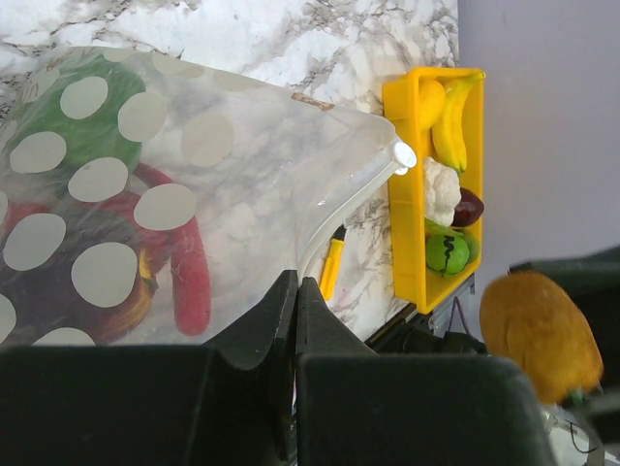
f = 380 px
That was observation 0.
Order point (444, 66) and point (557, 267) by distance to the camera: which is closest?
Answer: point (557, 267)
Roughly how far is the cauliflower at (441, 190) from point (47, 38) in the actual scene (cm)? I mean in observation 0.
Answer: 48.5
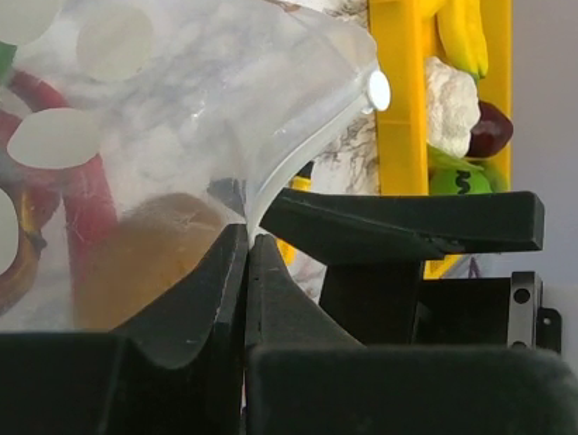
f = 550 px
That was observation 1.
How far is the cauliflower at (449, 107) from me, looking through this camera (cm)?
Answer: 56.1
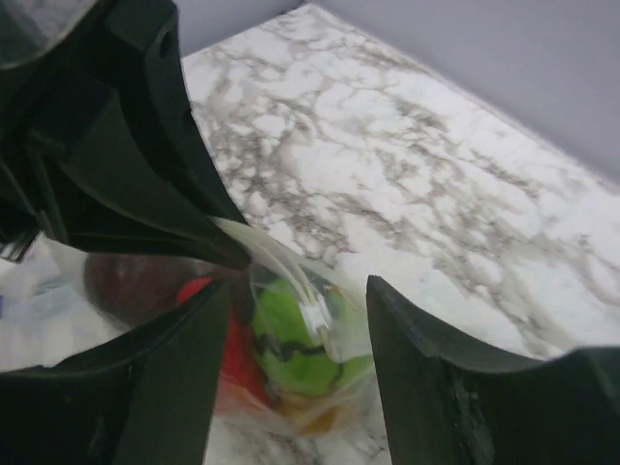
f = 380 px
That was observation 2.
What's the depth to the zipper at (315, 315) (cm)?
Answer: 13.2
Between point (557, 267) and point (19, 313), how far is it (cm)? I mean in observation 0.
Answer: 26.9
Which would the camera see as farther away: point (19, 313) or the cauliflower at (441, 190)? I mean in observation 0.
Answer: cauliflower at (441, 190)
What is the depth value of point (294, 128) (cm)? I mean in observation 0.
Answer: 20.9
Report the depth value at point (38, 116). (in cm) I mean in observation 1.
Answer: 17.7
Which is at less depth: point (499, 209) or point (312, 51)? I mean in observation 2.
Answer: point (499, 209)
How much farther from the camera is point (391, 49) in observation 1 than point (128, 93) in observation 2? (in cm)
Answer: 44.4
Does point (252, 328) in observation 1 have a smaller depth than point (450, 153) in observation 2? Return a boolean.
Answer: True
